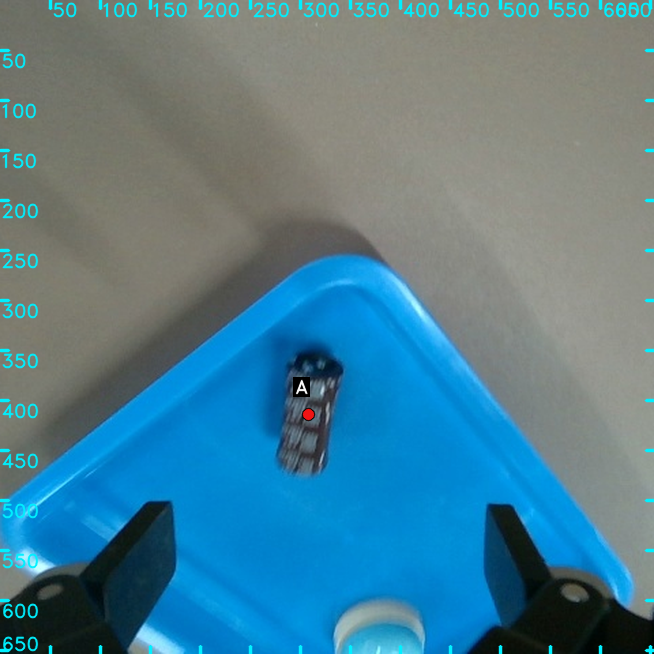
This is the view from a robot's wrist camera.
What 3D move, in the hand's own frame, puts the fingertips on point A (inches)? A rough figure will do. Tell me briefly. Shift 1 inch left, 0 inches up and 4 inches forward.
